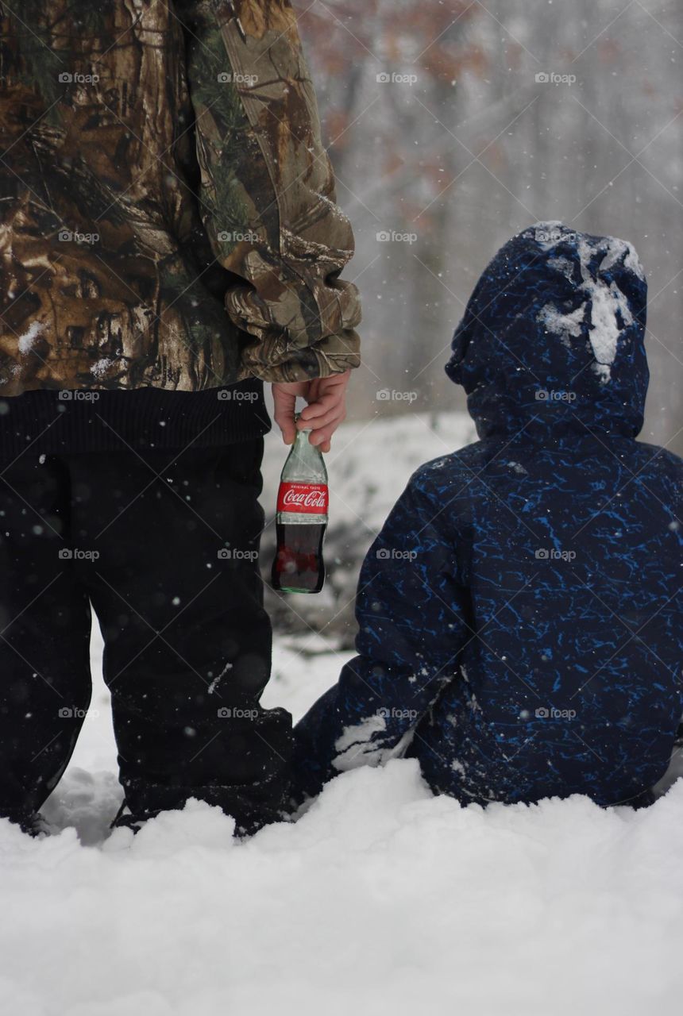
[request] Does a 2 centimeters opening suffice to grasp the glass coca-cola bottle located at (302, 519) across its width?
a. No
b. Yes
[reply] a. No
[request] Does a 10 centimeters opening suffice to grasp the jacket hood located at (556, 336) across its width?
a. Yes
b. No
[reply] b. No
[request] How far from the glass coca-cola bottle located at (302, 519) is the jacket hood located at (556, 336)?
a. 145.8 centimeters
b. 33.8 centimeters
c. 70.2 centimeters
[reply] b. 33.8 centimeters
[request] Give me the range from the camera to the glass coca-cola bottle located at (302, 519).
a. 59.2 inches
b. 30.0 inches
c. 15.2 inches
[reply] a. 59.2 inches
